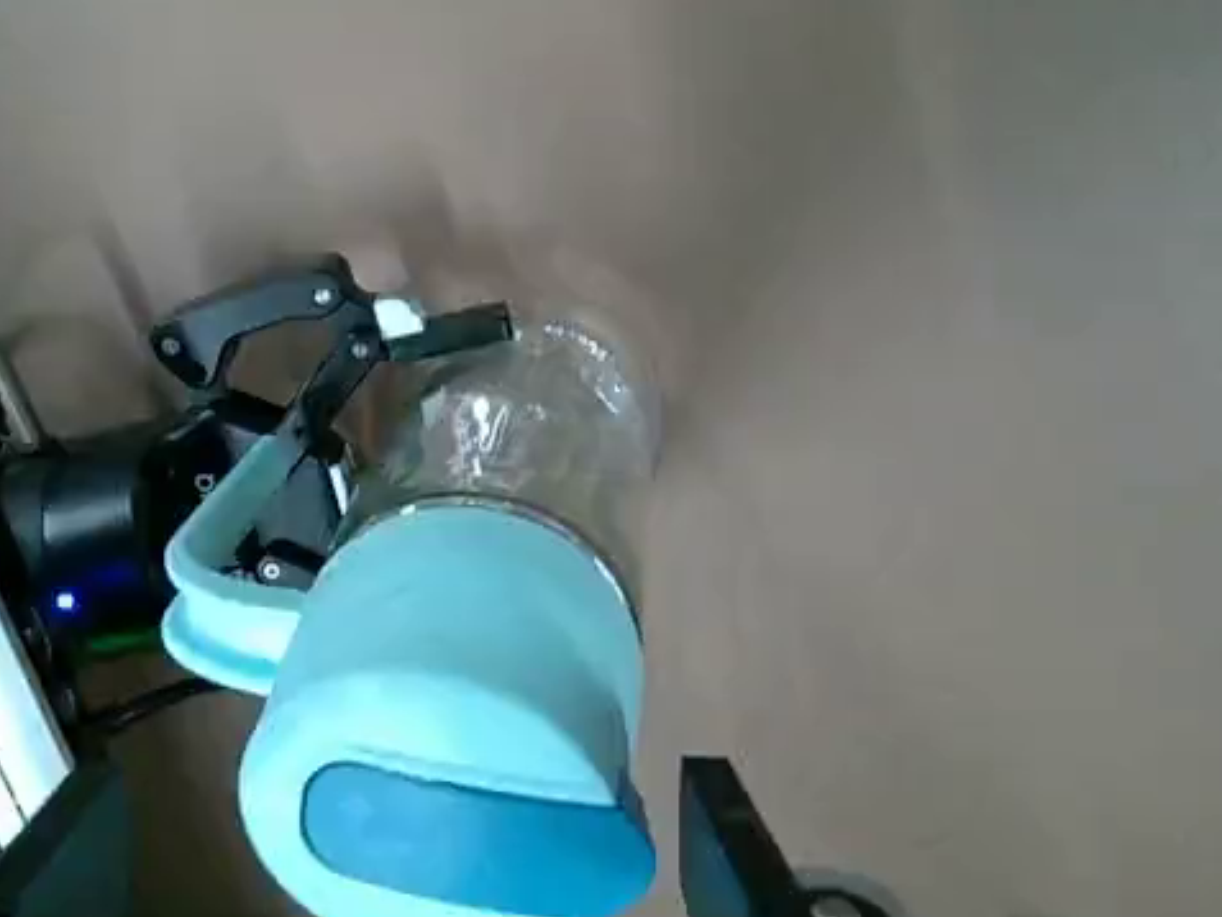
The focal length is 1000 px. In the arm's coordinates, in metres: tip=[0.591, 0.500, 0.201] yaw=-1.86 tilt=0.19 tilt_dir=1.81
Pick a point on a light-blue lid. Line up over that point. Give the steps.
Light-blue lid: pixel (449, 690)
Spot straight below the gripper: (410, 774)
Offset right in the image ≈ 0.009 m
Offset up in the image ≈ 0.022 m
Image right, in the arm's axes = (cos(yaw), sin(yaw)) = (cos(-1.86), sin(-1.86)) = (-0.285, -0.958)
Image up, in the arm's axes = (-sin(yaw), cos(yaw)) = (0.958, -0.285)
Move = offset right × image right + offset up × image up = 0.009 × (-0.285, -0.958) + 0.022 × (0.958, -0.285) = (0.019, -0.015) m
New position = tip + move = (0.591, 0.500) + (0.019, -0.015) = (0.610, 0.485) m
Length of the move = √(0.019² + (-0.015)²) = 0.024 m
Lined up before the move (within 0.02 m)? 0.024 ≥ 0.02, so no
